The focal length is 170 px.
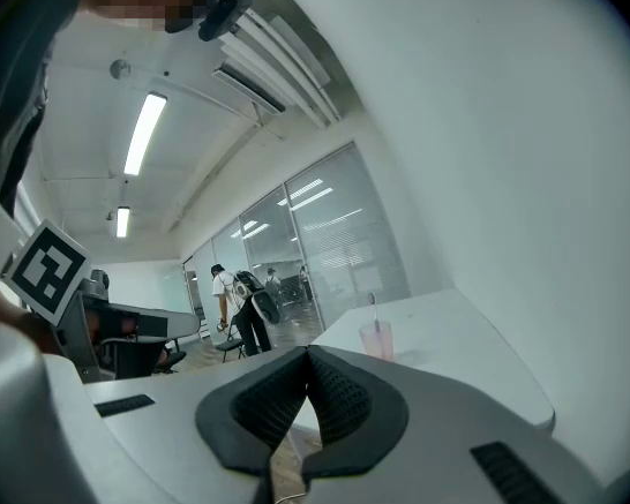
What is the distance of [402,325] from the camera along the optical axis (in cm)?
55.5

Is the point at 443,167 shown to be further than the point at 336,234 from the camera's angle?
No

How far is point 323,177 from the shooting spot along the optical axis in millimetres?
2060

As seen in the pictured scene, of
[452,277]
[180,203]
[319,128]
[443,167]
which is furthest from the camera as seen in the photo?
[180,203]

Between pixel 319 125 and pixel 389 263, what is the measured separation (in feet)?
6.035

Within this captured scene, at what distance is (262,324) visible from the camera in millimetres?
2068

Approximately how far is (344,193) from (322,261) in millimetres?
837

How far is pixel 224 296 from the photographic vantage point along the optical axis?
1950mm

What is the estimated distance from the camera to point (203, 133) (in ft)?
7.023

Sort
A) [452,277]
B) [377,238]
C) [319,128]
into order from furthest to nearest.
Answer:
[319,128], [377,238], [452,277]

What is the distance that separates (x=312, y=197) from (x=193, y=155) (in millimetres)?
2315

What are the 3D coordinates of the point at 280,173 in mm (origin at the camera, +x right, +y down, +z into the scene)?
(-482, -1131, 2374)

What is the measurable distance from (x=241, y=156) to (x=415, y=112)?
3194mm

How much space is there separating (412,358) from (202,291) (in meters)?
4.520

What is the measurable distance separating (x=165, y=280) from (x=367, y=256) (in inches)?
201.60

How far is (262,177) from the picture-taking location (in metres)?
2.559

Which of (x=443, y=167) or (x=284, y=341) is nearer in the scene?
(x=443, y=167)

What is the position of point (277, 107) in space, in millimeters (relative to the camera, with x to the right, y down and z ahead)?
(-406, -1629, 1635)

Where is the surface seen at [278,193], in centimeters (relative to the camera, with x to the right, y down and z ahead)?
(-51.7, -84.9, 241.7)

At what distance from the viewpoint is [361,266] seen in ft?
6.116

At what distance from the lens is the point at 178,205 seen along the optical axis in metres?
3.363

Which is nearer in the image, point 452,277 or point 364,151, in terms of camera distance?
point 452,277

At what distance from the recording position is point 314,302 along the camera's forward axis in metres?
2.173
